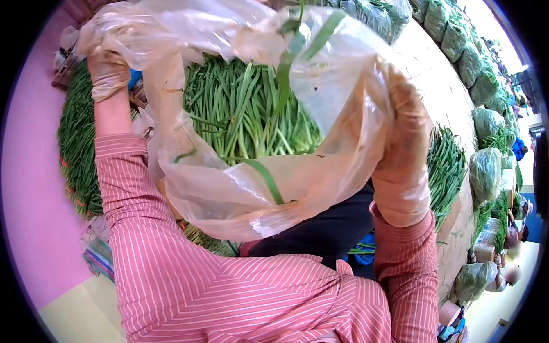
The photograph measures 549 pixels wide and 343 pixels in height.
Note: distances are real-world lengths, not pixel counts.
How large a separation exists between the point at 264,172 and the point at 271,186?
0.015 metres

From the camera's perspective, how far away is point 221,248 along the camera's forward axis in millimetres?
674

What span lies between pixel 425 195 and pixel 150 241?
30.0 cm

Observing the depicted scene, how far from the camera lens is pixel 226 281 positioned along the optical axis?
0.547 ft

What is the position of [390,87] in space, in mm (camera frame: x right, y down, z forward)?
(76, -57, 90)

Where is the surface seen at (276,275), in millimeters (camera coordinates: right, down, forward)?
(3, 130, 197)

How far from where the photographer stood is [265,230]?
179 mm

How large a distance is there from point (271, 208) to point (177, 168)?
0.130 metres

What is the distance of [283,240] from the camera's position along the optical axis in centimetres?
37.4

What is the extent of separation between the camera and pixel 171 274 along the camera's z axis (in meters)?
0.142

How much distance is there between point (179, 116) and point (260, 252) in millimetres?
343

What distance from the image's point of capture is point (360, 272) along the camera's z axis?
364 mm

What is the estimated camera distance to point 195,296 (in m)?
0.135

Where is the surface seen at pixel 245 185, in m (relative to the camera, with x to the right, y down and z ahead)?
(-0.029, 0.014, 0.180)

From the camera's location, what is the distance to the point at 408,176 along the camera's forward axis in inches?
4.44

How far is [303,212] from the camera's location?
0.573 ft
